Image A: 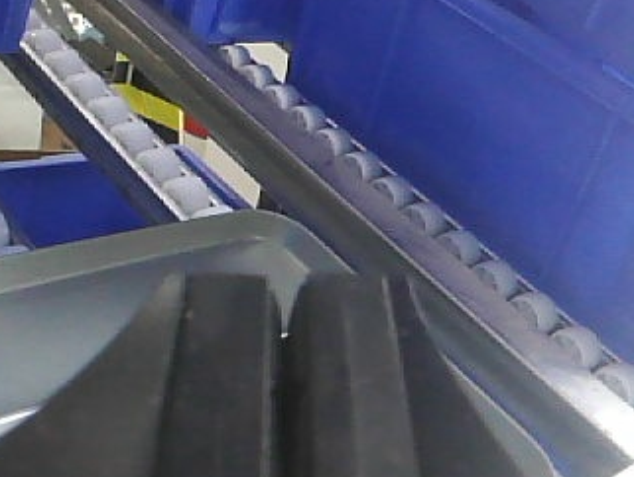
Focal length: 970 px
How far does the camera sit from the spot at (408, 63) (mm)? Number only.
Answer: 731
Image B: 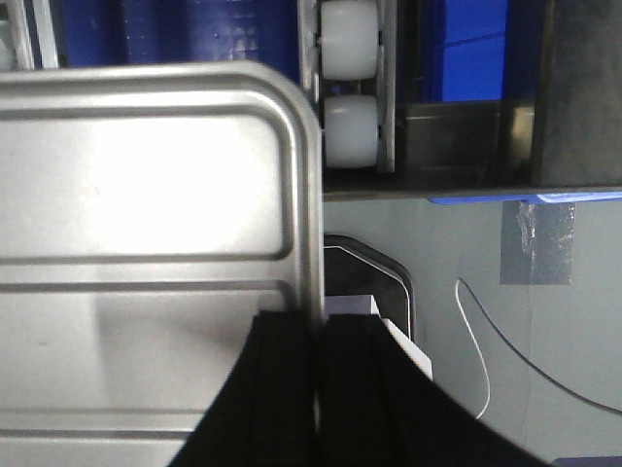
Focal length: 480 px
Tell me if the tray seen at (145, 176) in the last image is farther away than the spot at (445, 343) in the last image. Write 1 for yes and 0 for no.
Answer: 0
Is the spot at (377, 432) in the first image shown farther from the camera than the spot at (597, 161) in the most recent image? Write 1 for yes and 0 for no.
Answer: 0
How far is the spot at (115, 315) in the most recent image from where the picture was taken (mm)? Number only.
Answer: 114
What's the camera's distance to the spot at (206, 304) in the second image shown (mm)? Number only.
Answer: 111
